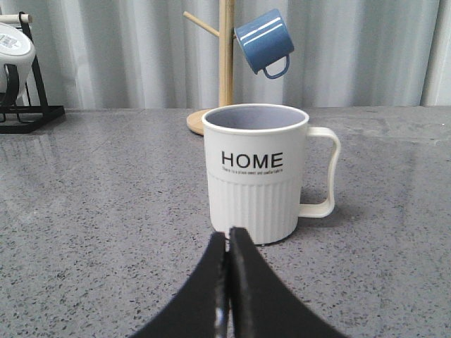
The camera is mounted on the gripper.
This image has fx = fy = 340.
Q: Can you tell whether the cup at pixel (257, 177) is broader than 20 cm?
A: no
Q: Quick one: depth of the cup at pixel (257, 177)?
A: ~24.0 cm
